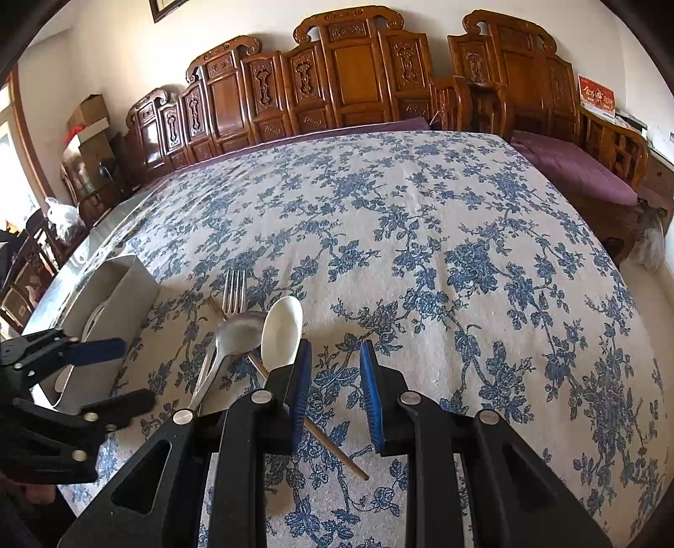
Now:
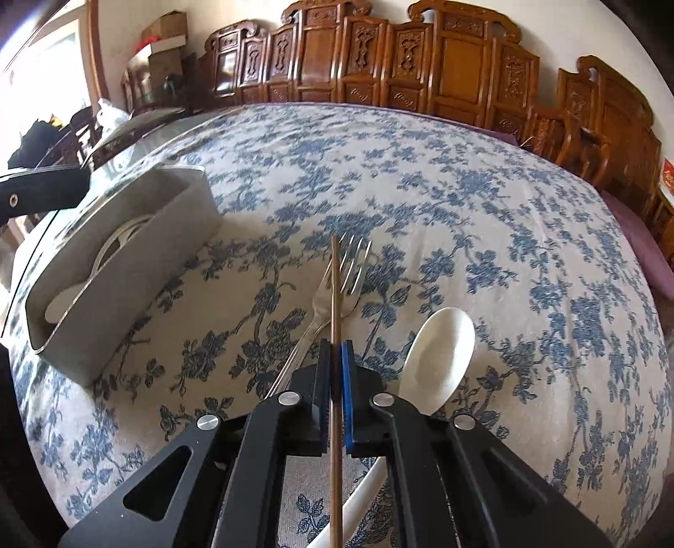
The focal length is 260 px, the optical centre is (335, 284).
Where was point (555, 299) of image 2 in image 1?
[423, 257]
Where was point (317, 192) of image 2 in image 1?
[221, 244]
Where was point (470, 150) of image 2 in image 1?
[355, 154]
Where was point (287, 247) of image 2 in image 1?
[201, 293]
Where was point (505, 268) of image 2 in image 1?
[367, 250]
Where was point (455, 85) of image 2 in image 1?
[354, 91]
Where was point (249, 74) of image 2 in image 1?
[172, 140]
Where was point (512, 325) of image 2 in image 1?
[370, 294]
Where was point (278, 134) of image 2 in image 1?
[196, 199]
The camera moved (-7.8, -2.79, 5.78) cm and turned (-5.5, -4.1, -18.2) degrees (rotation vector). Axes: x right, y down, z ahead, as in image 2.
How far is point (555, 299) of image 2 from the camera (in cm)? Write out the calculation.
In image 1: (423, 257)
Lens distortion: too large to triangulate
Estimated depth ≈ 15.5 cm
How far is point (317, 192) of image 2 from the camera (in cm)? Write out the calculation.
In image 1: (221, 244)
Lens distortion: too large to triangulate
Estimated depth ≈ 24.8 cm
